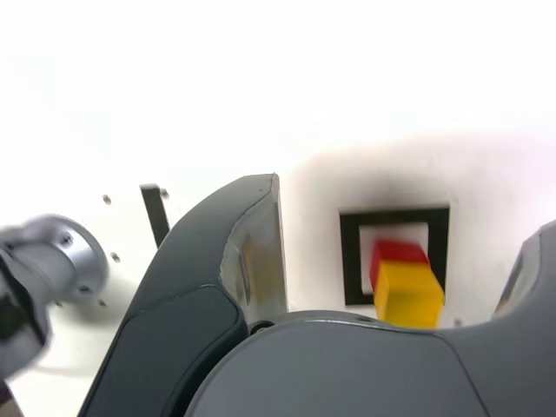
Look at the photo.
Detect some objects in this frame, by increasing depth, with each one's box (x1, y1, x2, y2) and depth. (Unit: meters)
1. yellow cube: [374, 261, 444, 328], 0.248 m
2. red cube: [369, 240, 430, 294], 0.306 m

